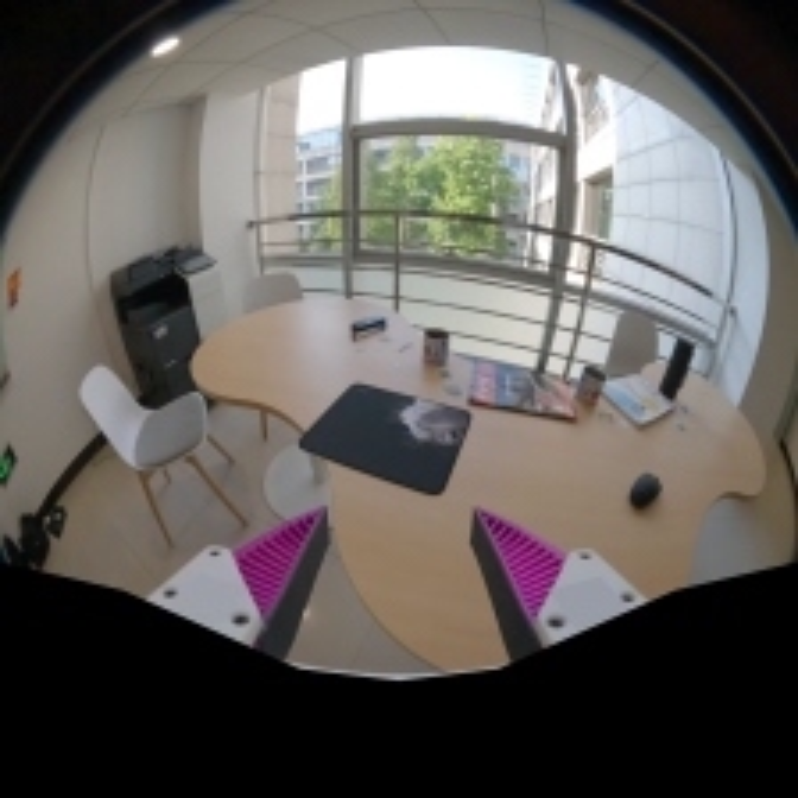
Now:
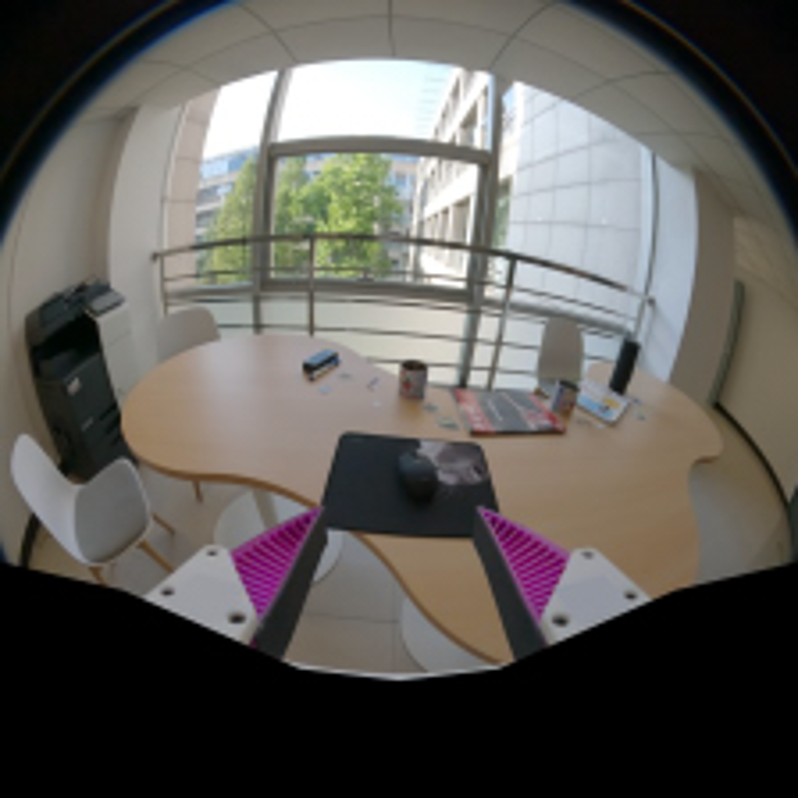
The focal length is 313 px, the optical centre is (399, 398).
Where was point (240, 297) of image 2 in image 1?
[332, 265]
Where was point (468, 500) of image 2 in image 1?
[432, 458]
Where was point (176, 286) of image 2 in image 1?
[272, 252]
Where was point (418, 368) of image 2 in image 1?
[441, 337]
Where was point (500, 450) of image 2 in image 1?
[493, 423]
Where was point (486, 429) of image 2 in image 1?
[487, 400]
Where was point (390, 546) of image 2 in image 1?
[340, 475]
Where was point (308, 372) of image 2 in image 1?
[353, 332]
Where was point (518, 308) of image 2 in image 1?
[599, 297]
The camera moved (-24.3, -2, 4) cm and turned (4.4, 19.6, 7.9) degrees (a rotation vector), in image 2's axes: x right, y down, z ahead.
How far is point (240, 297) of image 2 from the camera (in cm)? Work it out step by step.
Same point in image 1: (332, 265)
Lens distortion: too large to triangulate
Estimated depth ~ 196.7 cm
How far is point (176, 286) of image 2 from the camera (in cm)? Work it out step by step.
Same point in image 1: (272, 252)
Lens distortion: too large to triangulate
Estimated depth ~ 187.4 cm
